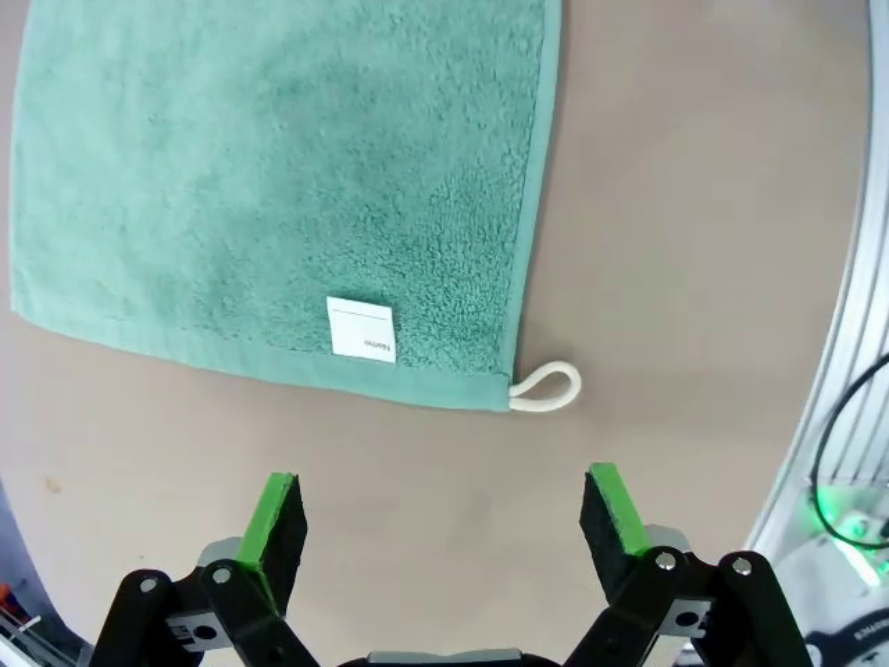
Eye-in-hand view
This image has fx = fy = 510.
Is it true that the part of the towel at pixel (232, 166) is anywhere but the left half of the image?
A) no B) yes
A
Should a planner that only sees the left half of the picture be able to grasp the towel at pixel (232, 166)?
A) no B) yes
B
